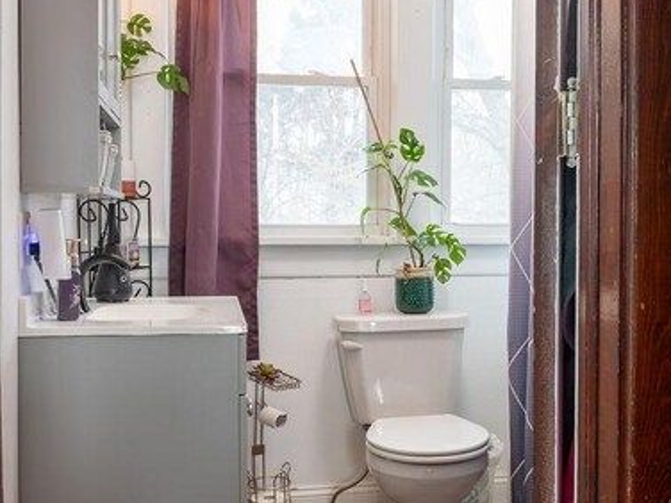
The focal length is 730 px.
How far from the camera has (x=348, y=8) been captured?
2692mm

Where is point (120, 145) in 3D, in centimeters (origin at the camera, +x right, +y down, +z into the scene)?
(-70, -35, 243)

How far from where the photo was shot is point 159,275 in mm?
2569

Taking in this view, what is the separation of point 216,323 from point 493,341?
1.31 metres

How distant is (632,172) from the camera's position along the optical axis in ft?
2.49

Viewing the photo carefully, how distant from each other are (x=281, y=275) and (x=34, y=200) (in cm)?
98

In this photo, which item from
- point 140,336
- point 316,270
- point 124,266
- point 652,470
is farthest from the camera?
point 316,270

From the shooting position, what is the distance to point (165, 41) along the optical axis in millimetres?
2540

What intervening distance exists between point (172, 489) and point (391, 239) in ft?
4.06

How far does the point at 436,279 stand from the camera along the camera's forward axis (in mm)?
2567

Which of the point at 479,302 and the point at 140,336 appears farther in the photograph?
the point at 479,302

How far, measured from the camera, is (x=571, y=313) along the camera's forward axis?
3.30ft

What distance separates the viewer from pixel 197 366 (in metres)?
1.65

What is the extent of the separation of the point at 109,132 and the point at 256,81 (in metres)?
0.58

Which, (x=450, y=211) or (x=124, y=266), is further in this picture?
(x=450, y=211)

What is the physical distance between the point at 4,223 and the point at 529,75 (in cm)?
143

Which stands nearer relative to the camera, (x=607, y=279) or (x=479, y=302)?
(x=607, y=279)

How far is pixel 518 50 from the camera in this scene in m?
2.15

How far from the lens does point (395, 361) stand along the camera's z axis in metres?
2.39

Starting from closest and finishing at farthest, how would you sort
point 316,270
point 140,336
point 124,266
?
point 140,336
point 124,266
point 316,270

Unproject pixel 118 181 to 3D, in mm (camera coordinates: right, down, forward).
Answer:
(-672, -219, 2313)

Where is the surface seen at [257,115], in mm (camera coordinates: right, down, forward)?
(-275, -488, 2633)

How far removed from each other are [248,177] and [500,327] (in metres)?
1.06
